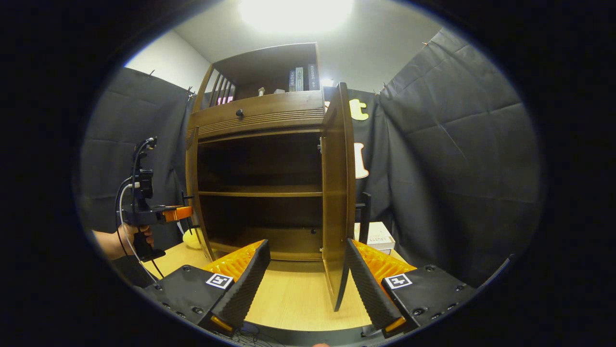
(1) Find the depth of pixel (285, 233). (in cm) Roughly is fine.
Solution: roughly 76 centimeters
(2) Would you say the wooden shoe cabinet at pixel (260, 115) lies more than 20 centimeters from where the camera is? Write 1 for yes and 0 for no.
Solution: 1
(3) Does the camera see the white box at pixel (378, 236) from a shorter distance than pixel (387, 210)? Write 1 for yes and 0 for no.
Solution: 1
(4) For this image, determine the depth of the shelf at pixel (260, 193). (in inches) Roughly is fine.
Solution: roughly 19 inches
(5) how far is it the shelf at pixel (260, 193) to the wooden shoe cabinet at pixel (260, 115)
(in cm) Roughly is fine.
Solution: roughly 29 centimeters
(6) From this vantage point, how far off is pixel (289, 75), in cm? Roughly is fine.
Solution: roughly 60 centimeters
